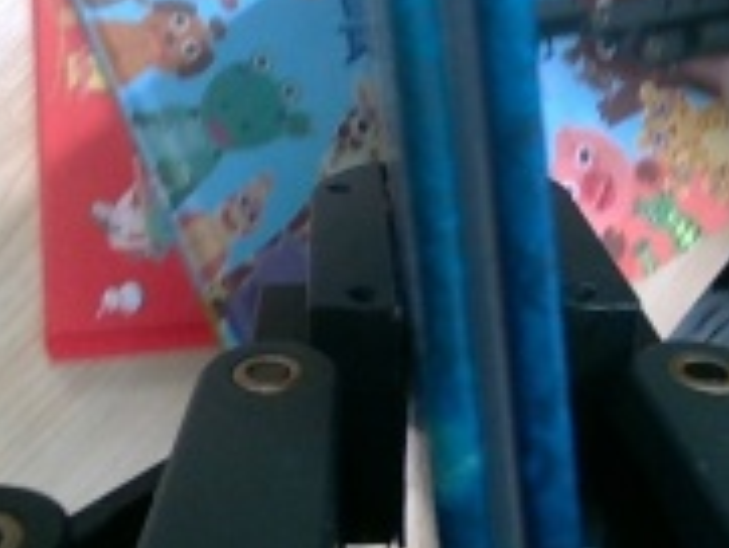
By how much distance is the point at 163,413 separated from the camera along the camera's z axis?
0.32 meters

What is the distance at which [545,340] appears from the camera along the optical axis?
68 millimetres

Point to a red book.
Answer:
[102, 243]

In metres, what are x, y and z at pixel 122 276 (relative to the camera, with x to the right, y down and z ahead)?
(-0.084, 0.000, 0.303)

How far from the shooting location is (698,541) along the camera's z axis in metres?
0.06

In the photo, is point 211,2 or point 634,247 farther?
point 634,247

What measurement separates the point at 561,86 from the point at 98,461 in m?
0.24

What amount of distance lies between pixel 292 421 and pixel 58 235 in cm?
24.3

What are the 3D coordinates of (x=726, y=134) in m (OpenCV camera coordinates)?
(0.172, -0.066, 0.416)

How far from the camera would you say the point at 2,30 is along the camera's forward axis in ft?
0.95

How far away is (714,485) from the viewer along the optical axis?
0.206ft

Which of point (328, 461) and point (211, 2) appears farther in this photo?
point (211, 2)

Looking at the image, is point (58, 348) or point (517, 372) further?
point (58, 348)

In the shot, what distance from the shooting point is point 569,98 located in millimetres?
373

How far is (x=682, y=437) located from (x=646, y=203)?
1.131 ft

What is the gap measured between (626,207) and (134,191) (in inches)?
8.46

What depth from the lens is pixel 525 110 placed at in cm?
6.5

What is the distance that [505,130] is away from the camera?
0.07m
